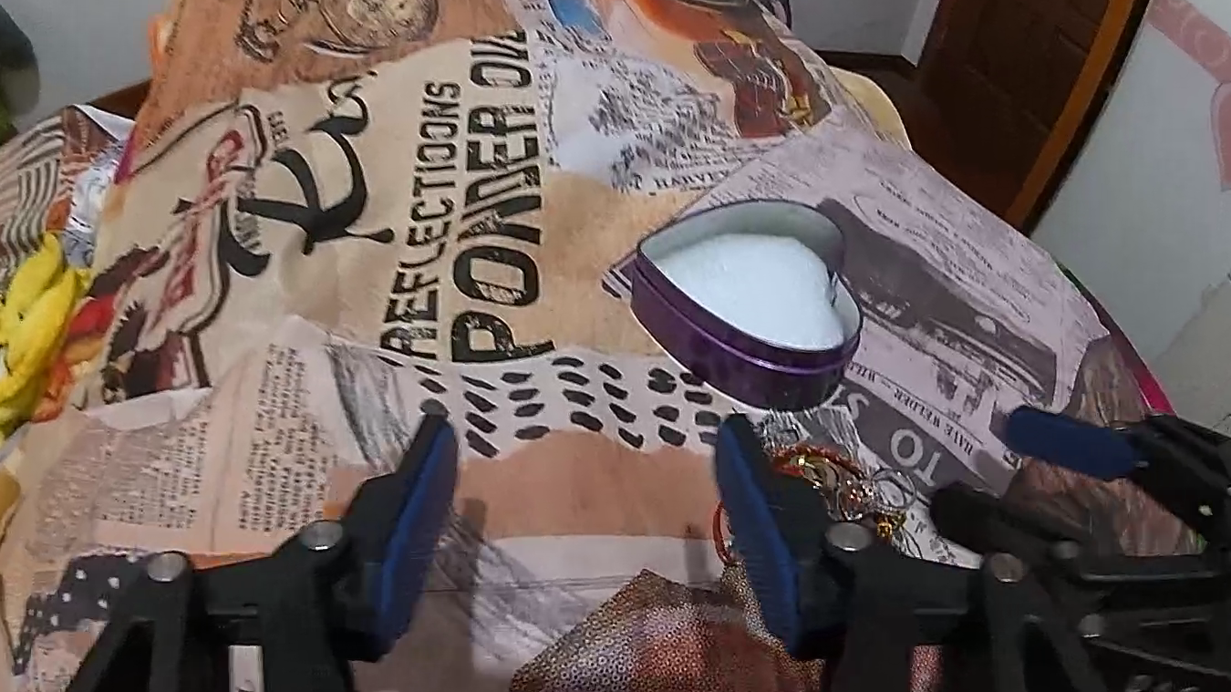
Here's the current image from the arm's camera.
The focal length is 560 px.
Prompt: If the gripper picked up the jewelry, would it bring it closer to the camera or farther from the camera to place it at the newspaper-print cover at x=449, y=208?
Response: Farther.

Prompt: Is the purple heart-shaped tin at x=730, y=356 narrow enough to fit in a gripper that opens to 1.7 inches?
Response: No.

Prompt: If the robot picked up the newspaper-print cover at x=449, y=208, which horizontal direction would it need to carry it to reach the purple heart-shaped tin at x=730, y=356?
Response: Right.

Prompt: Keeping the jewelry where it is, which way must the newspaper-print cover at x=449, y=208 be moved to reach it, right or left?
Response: Right.

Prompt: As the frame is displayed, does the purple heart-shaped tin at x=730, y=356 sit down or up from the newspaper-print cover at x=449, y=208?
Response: Down.

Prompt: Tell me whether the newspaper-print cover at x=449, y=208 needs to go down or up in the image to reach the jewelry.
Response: Down.

